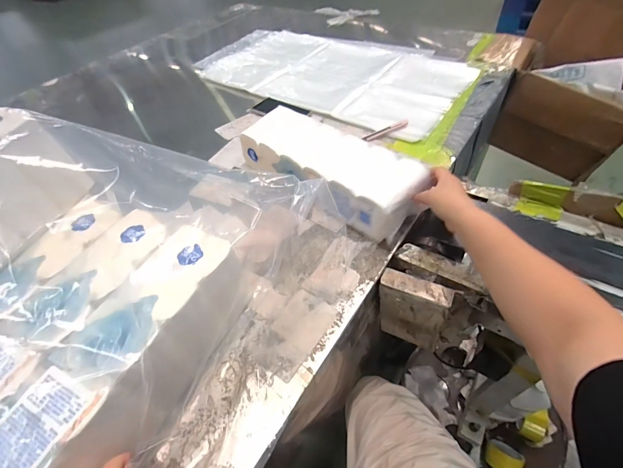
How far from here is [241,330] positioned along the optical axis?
0.483 metres

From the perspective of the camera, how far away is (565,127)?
3.269 ft

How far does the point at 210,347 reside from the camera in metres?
0.458

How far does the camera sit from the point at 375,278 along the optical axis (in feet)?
1.720

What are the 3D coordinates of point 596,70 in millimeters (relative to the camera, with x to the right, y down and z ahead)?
(825, -474, 922)

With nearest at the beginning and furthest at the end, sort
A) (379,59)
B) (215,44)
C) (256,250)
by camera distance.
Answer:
(256,250), (379,59), (215,44)

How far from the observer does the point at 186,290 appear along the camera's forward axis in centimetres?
38.4

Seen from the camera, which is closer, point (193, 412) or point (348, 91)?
point (193, 412)

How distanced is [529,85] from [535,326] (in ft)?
3.046

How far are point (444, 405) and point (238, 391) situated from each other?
79.2 cm

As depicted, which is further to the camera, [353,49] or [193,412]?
[353,49]

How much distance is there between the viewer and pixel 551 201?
0.570m

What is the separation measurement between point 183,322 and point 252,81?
0.849 m

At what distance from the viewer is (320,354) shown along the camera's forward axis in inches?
17.77

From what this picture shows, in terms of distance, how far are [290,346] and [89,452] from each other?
0.245 meters

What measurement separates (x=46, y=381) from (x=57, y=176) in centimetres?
29.9

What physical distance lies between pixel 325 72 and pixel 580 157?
2.827ft

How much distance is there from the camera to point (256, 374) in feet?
1.437

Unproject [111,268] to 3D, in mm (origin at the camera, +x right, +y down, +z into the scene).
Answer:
(-262, 45, 416)

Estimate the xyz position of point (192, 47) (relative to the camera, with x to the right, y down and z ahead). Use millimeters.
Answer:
(-518, -809, 1382)

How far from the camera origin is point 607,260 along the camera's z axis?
50.5 cm

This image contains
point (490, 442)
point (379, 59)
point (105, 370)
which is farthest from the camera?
point (379, 59)

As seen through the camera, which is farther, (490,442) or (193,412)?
(490,442)
